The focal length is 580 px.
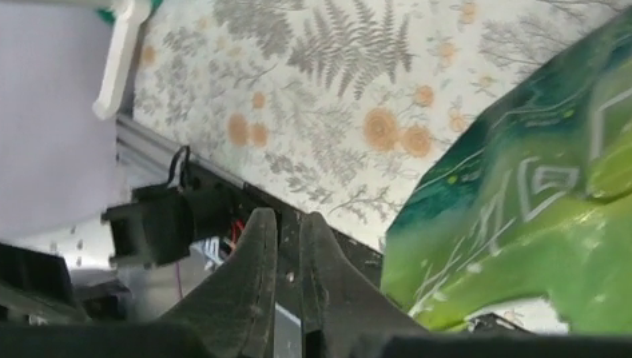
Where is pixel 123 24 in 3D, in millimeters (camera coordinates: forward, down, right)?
(763, -210, -262)

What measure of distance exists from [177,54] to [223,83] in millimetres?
110

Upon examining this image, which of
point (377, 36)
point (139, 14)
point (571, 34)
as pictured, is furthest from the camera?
point (139, 14)

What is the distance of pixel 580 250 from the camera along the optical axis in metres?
0.216

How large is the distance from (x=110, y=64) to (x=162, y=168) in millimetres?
166

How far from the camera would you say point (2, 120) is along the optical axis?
782mm

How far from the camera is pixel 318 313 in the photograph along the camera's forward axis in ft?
0.257

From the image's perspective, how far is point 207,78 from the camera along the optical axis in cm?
70.7

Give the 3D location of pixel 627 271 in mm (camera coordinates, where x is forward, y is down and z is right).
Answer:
(205, 32, 107)

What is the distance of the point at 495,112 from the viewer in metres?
0.333

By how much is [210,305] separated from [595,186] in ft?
0.559

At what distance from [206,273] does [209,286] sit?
712 mm

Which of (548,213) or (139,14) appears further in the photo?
(139,14)

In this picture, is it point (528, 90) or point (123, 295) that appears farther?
point (123, 295)

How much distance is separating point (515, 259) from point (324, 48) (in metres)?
0.365

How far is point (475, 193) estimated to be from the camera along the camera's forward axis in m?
0.316

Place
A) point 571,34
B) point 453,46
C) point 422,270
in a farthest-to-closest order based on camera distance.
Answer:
point 453,46
point 571,34
point 422,270

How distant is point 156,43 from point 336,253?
2.436ft

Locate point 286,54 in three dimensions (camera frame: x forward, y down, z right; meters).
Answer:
(0.598, -0.131, -0.031)

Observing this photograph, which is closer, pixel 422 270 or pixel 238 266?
pixel 238 266

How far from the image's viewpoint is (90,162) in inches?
35.50

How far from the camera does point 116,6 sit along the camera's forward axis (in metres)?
0.741

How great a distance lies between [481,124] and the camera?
34.2 centimetres
